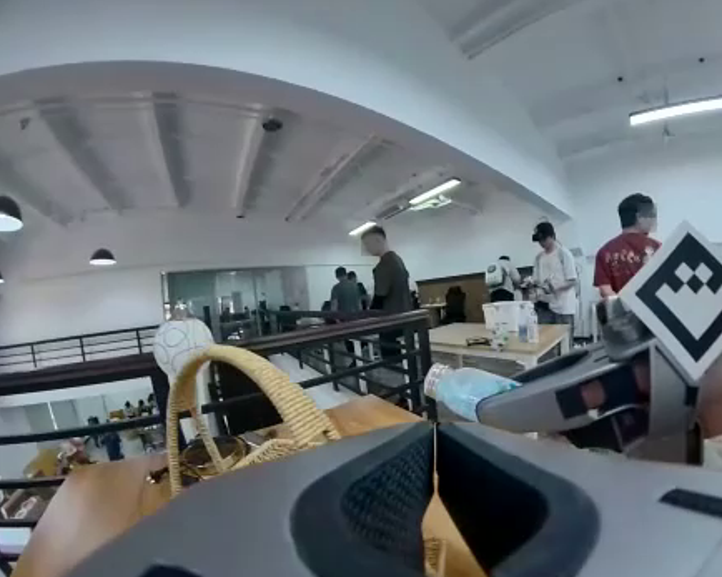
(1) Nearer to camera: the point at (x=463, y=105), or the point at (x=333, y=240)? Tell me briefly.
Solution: Closer: the point at (x=463, y=105)
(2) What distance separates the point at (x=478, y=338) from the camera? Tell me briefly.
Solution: Around 1.57 m.
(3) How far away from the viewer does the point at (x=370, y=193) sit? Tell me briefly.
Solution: 5.51 m, roughly.
